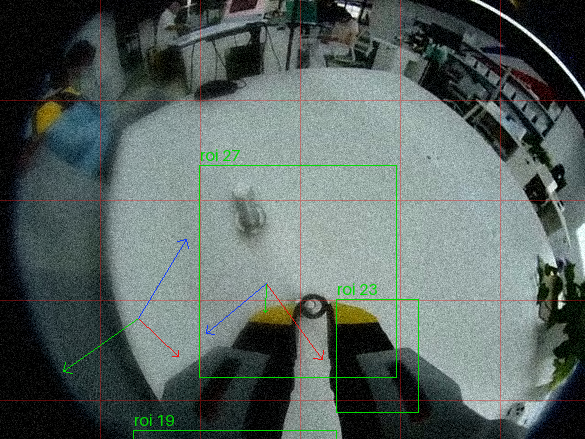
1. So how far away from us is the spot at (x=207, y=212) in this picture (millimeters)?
216 millimetres
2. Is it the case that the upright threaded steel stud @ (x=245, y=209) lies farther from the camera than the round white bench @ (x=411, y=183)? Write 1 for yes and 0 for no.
0
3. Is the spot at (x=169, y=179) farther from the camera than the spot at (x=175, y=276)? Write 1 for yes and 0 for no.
1
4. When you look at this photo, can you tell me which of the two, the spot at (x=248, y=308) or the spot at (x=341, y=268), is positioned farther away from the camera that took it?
the spot at (x=341, y=268)
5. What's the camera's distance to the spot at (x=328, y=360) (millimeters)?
153 millimetres
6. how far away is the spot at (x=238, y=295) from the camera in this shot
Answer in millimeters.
176 millimetres
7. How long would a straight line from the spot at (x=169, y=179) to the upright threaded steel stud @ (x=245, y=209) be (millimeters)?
171 millimetres
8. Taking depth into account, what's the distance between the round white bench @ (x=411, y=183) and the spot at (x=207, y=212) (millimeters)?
311 millimetres
